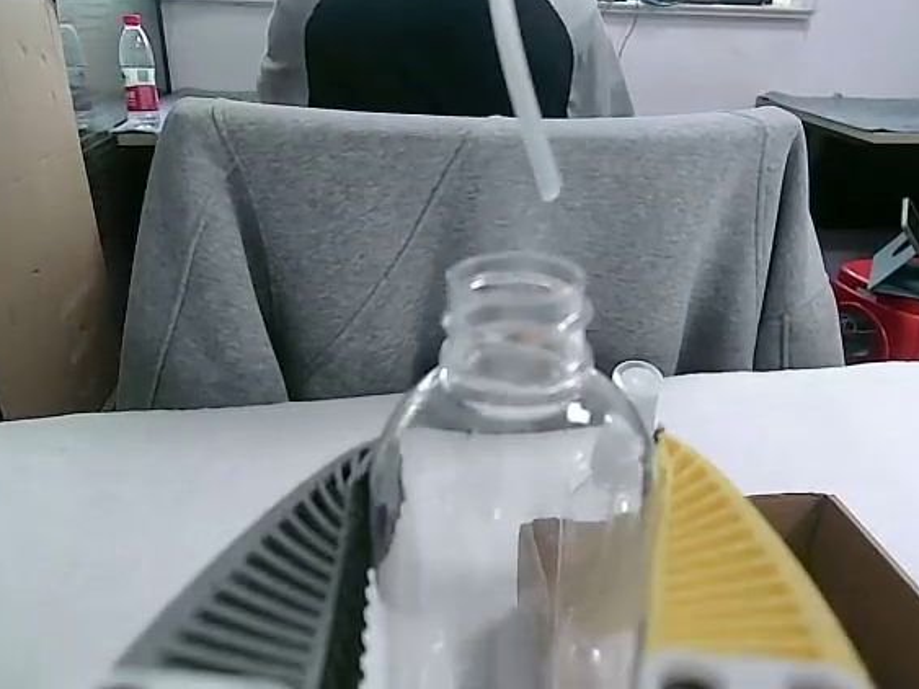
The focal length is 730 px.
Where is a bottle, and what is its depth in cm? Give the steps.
Location: (511, 472)
Edge pixels: (371, 471), (653, 471)
Span in the image = 653 − 371 = 282 px
Real span ≈ 4.3 cm
Distance from the camera = focal length × real span ÷ span in the image = 730 × 4.3 ÷ 282 = 11.1 cm
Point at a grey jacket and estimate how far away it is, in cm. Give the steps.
Location: (306, 231)
Edge pixels: (136, 253), (818, 253)
Span in the image = 818 − 136 = 682 px
Real span ≈ 50.9 cm
Distance from the camera = focal length × real span ÷ span in the image = 730 × 50.9 ÷ 682 = 54.5 cm
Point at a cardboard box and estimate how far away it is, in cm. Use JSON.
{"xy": [36, 317], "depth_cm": 106.4}
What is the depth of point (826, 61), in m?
2.21
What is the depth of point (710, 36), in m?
2.14
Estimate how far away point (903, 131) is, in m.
1.51
